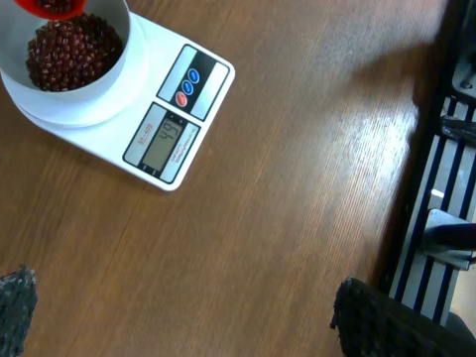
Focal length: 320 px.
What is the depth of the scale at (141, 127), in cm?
34.0
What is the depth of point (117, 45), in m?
0.309
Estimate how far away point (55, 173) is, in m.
0.333
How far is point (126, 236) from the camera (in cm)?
32.5
